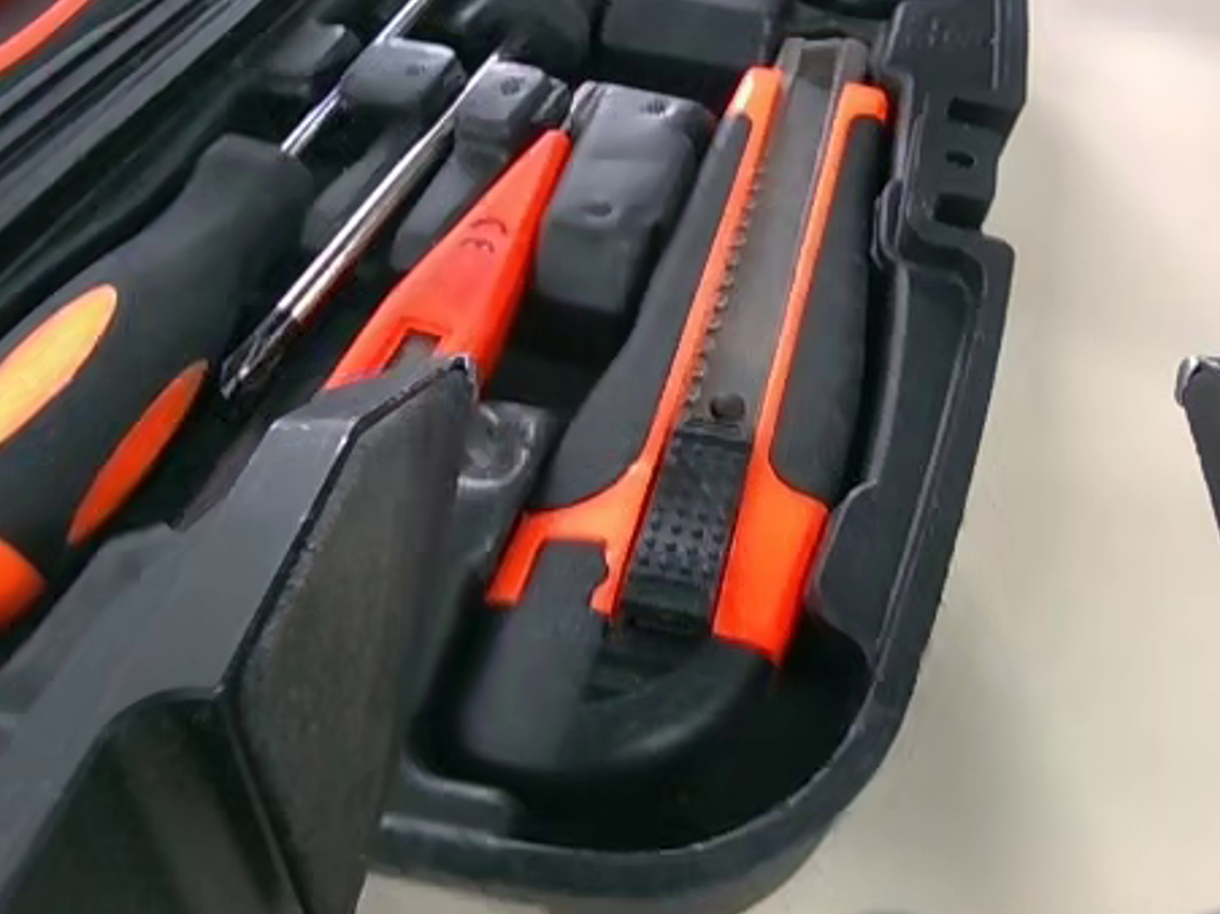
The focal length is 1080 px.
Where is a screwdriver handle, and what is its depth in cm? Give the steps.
Location: (63, 417)
Edges: (15, 330), (161, 450)
Size in the image = √((161 - 15)² + (450 - 330)²) = 189 px
Real size ≈ 2.5 cm
Distance = focal length · real size / size in the image = 1080 · 2.5 / 189 = 14.3 cm
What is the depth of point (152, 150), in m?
0.174
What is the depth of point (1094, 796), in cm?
13.5
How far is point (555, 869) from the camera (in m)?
0.101
